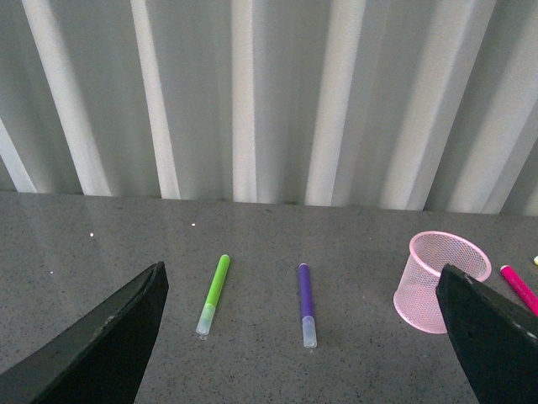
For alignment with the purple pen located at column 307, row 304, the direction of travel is right.
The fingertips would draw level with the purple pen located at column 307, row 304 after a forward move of 23.9 cm.
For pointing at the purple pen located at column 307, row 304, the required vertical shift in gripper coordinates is down.
